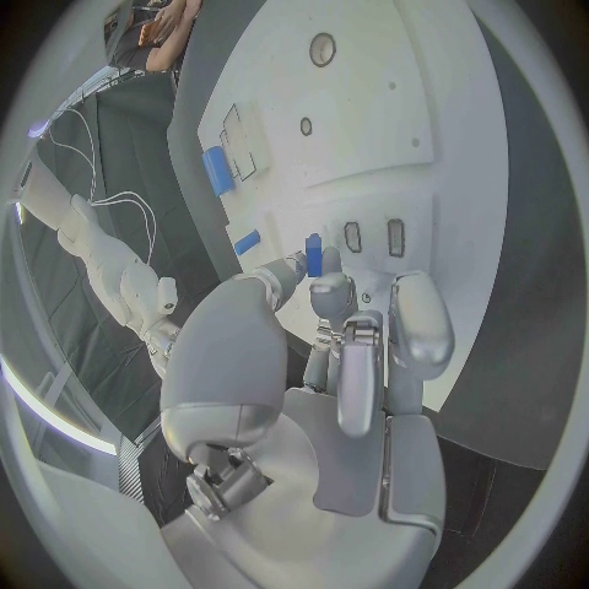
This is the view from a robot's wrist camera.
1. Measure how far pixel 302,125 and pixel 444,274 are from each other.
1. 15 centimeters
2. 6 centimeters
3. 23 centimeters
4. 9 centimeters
1. 15 centimeters
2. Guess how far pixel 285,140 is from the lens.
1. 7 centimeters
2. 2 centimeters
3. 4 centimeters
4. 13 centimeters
4. 13 centimeters
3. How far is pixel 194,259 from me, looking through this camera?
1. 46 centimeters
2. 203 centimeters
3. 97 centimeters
3. 97 centimeters
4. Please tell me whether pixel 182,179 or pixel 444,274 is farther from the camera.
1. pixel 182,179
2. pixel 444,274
1. pixel 182,179
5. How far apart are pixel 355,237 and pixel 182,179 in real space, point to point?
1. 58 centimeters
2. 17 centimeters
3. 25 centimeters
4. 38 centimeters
1. 58 centimeters
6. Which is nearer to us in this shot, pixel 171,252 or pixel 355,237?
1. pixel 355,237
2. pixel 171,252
1. pixel 355,237
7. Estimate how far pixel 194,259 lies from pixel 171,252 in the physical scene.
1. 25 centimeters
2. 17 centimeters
2. 17 centimeters
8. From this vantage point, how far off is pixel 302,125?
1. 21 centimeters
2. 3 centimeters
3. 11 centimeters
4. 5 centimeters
3. 11 centimeters
